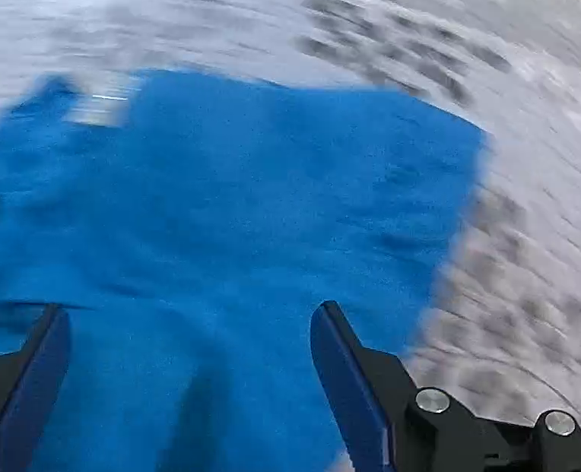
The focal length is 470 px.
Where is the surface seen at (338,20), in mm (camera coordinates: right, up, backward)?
(47, 183, -370)

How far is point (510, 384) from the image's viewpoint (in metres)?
0.248

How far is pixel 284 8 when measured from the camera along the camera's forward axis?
1.236 feet

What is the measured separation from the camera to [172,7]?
1.237 feet

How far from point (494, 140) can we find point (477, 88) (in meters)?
0.050

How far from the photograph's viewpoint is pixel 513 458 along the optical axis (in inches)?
3.00

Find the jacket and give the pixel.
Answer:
(190, 219)

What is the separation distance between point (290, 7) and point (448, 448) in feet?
1.269

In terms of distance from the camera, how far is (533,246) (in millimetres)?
285

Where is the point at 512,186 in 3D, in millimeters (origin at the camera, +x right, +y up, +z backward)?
(160, 30, -303)

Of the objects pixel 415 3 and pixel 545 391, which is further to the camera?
pixel 415 3

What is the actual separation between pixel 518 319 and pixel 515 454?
21.2cm

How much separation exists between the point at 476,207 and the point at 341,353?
0.224m

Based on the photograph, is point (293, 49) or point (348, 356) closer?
point (348, 356)

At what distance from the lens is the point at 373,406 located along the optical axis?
0.089m

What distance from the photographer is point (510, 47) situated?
1.186ft

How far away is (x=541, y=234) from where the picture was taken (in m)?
0.288

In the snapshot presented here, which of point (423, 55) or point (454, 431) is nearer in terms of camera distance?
point (454, 431)
